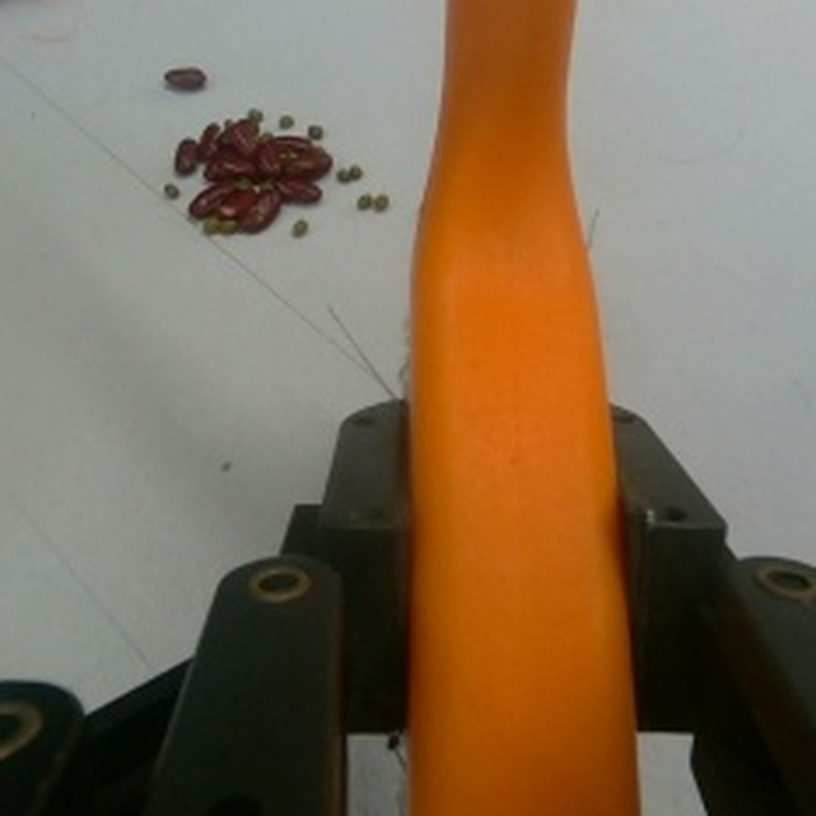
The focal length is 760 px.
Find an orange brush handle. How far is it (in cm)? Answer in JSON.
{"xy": [520, 649], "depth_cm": 7.5}
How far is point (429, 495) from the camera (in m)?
0.08
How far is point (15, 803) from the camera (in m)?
0.05
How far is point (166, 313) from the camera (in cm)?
22.5
